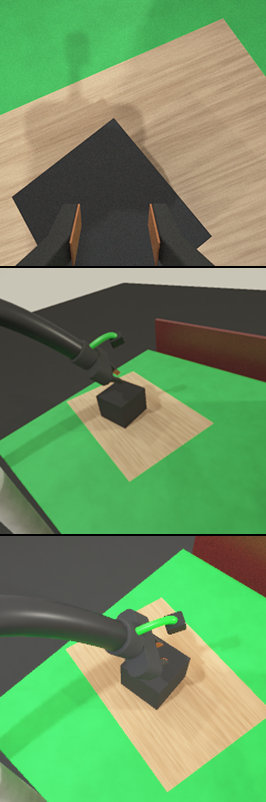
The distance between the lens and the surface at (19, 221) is 0.256 m.
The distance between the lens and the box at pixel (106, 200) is 0.169 m.
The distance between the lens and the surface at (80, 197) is 0.171 m.
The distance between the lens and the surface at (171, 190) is 0.167 m.
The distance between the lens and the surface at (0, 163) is 0.279 m.
